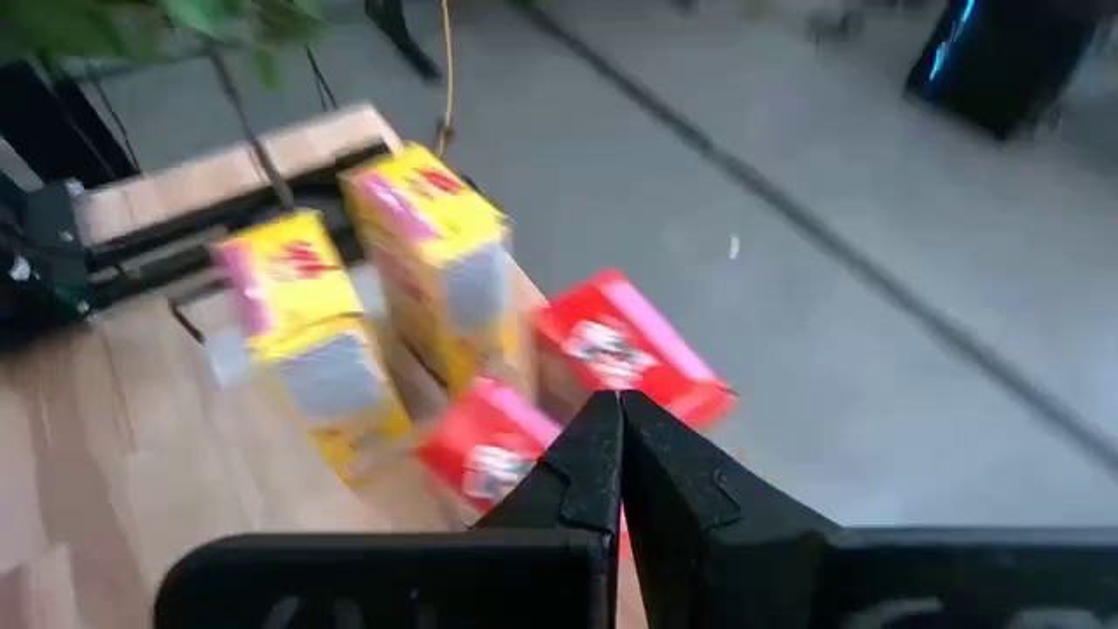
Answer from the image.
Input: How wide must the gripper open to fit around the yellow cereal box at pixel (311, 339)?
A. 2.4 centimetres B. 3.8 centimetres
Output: B.
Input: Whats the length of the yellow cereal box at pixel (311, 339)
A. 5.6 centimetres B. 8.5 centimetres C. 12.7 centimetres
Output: C.
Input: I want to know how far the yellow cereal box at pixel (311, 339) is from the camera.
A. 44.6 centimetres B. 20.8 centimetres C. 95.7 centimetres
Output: B.
